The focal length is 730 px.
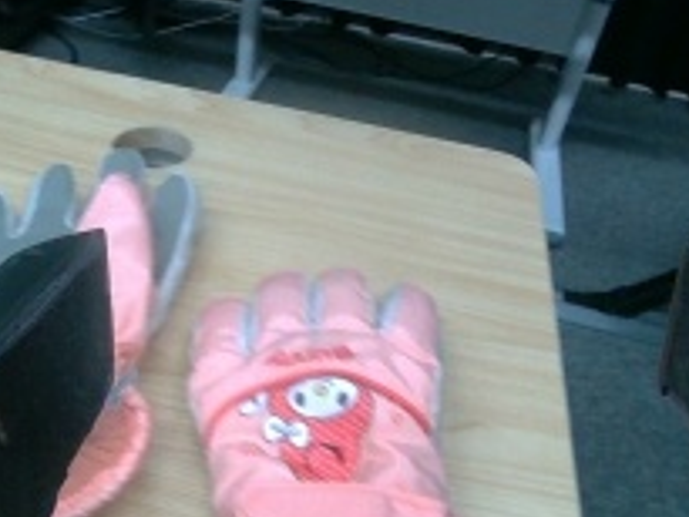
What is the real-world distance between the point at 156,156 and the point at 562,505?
0.994 ft

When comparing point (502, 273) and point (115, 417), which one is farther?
point (502, 273)

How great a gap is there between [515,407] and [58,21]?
193.2 cm

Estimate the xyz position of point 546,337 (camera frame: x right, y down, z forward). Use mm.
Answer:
(103, 40, 381)

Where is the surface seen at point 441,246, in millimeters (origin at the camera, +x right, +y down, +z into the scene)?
(56, -7, 426)

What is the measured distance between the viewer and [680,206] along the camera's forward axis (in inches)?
67.88

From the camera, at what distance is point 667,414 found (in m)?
1.189

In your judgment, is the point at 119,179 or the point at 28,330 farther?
the point at 119,179

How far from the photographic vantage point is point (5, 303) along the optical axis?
74mm

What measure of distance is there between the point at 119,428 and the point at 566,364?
1091mm

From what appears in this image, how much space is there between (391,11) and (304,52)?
0.413 meters

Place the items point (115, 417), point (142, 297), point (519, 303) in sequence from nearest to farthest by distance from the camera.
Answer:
1. point (115, 417)
2. point (142, 297)
3. point (519, 303)

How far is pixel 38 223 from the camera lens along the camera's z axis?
0.343 m

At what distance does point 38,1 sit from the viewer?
183.1 centimetres

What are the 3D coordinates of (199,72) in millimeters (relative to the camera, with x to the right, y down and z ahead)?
(-370, -476, 1837)

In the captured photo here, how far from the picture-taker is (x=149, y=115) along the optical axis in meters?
0.486

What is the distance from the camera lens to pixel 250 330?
30.4 centimetres

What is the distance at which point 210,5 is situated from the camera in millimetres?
2096

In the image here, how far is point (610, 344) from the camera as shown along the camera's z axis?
129.5cm

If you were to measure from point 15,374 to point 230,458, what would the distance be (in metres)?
0.194

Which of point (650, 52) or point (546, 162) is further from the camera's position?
point (650, 52)

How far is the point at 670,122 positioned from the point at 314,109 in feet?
3.415

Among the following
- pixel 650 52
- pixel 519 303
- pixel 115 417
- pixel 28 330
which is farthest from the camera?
pixel 650 52
